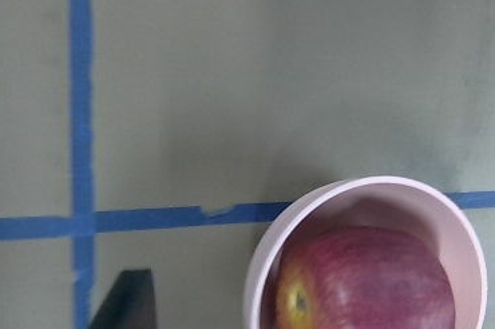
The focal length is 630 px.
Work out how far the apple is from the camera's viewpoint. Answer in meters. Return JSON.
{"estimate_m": 0.263}

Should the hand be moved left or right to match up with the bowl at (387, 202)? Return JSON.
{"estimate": "right"}

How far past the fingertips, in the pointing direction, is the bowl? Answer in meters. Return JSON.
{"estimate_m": 0.146}

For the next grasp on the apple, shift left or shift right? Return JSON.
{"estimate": "right"}

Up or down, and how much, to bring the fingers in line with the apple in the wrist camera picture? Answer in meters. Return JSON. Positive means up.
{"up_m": -0.048}

